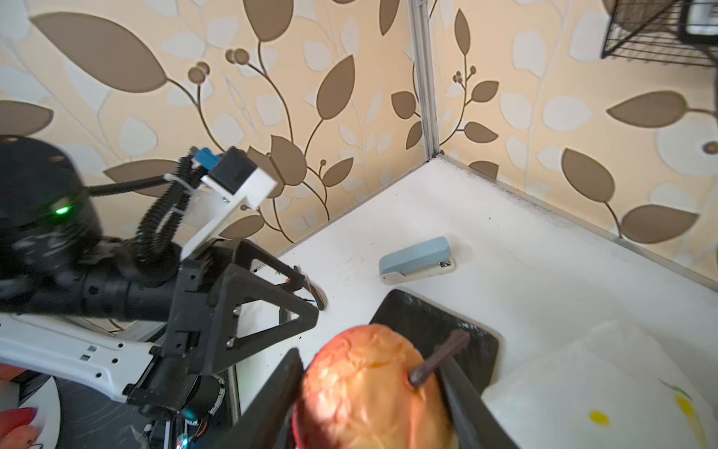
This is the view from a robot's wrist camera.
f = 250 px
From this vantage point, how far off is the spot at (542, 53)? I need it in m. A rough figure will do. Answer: It's roughly 0.45 m from the lens.
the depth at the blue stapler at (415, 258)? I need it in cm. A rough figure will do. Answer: I'd estimate 48 cm.
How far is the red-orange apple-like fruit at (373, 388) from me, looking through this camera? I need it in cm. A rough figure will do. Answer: The camera is 7 cm from the red-orange apple-like fruit at (373, 388).
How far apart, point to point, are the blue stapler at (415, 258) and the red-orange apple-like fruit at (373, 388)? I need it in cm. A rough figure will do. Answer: Around 42 cm.
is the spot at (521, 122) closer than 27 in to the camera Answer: yep
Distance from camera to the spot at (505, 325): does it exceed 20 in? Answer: nope
